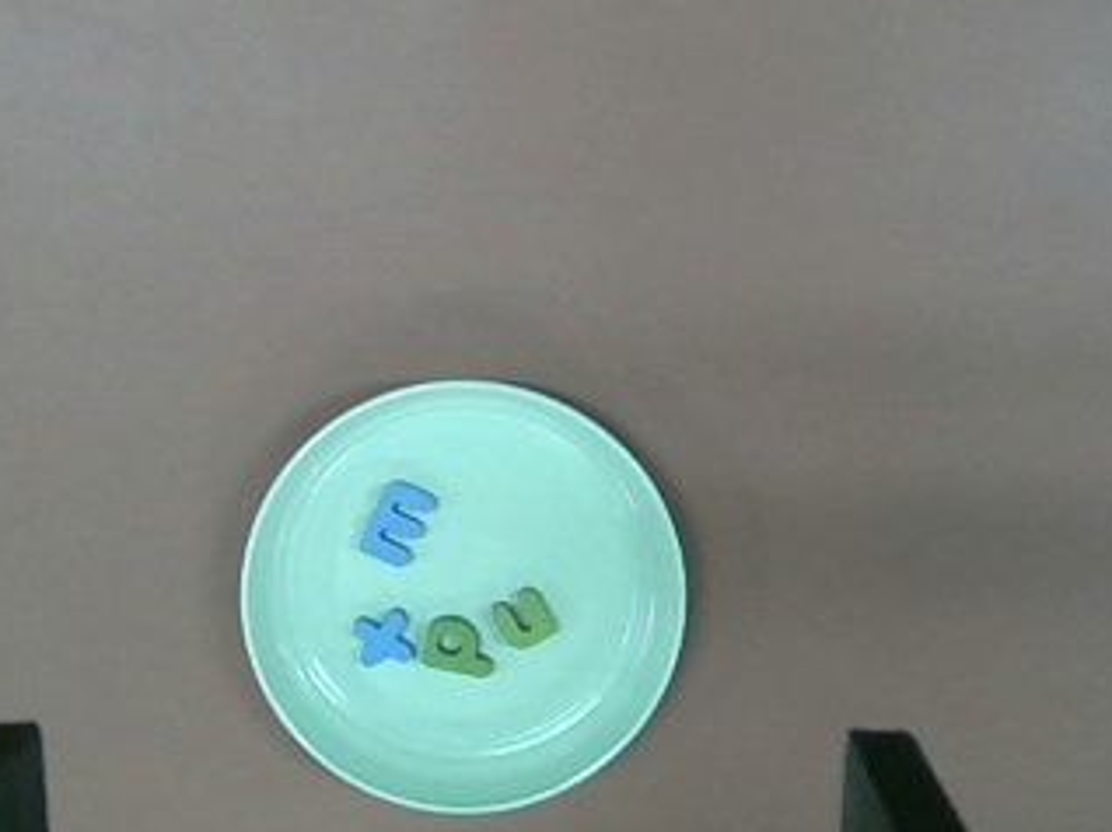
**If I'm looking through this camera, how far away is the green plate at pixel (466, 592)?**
62.8 centimeters

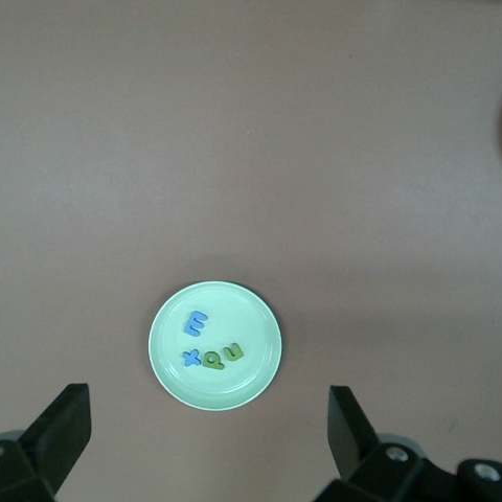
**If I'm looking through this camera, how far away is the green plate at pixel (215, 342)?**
62.8 centimeters

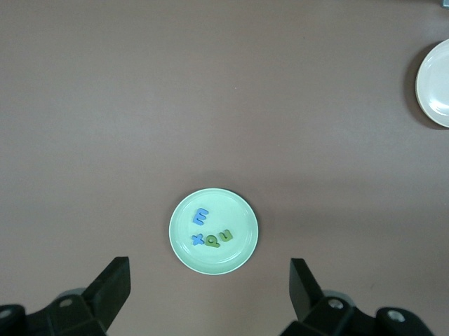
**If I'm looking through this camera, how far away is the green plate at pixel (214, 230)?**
62.8 centimeters

